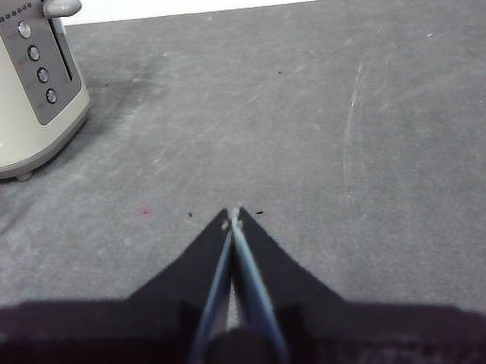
fingertips to the grey lever button located at column 57, row 7 under 200 mm?
Options: No | Yes
=> No
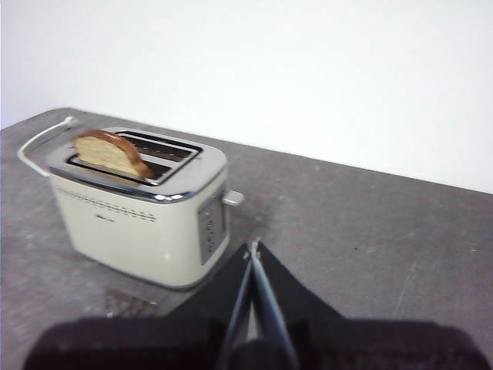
fingertips to the bread under 200 mm?
Options: Yes | No
=> No
